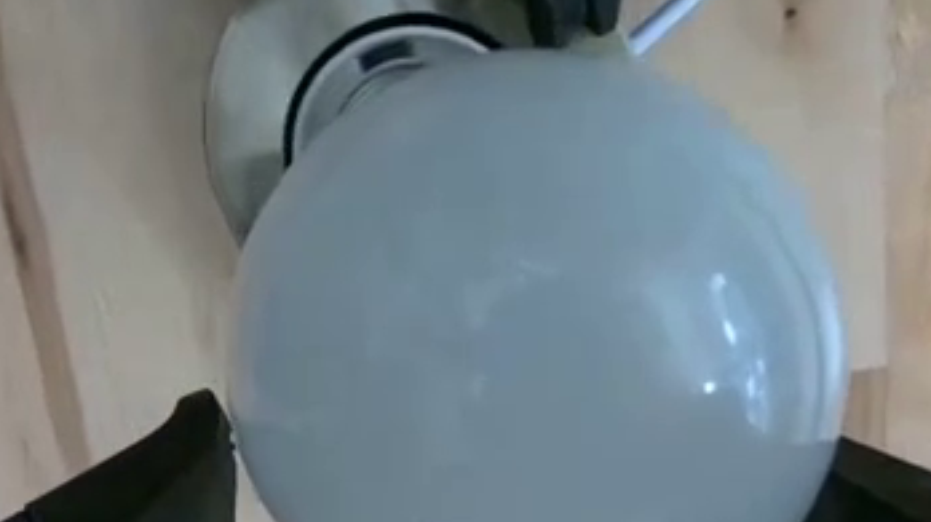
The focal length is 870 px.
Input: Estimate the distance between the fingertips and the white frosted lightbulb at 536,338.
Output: 3.6 cm
